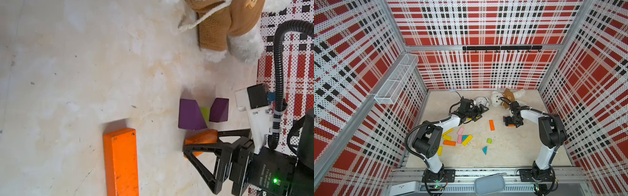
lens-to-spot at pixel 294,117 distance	545 mm
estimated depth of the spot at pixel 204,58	338 mm
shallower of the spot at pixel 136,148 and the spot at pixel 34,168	the spot at pixel 34,168
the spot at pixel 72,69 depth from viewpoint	186 mm
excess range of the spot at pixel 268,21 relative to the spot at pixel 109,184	392 mm
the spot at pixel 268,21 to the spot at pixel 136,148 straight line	617 mm
